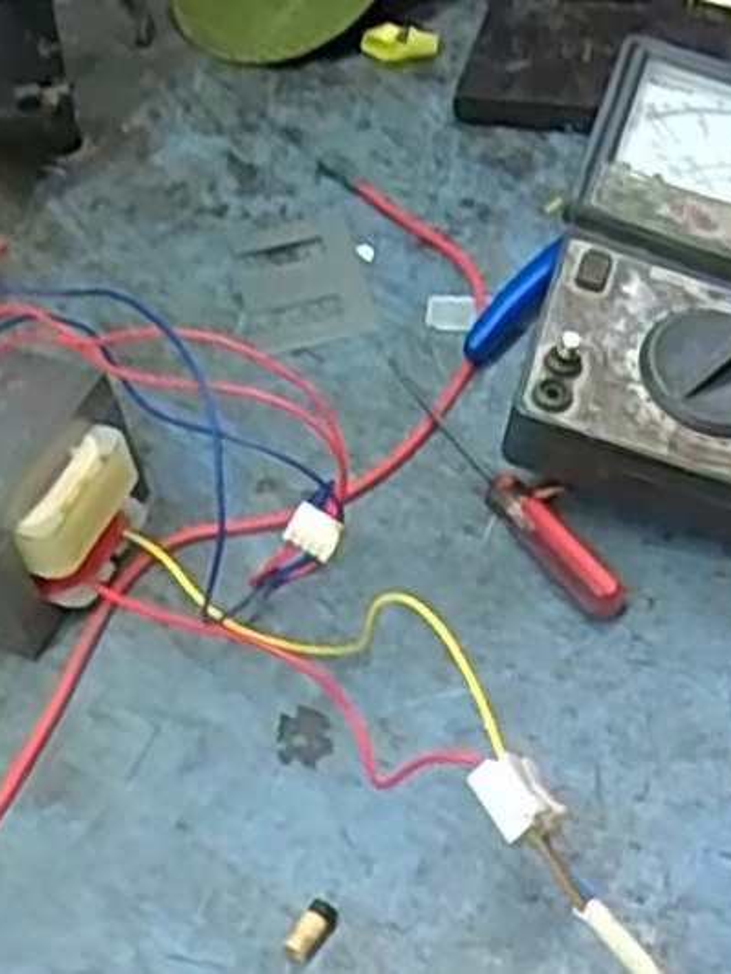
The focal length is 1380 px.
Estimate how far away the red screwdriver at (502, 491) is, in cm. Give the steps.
Edge pixels: (393, 359), (610, 622)
Real span across the line of sight ≈ 10.7 cm
Span in pixels = sqrt((610 - 393)^2 + (622 - 359)^2) = 341 px
Depth = focal length * real span / span in pixels = 1380 * 10.7 / 341 = 43.3 cm
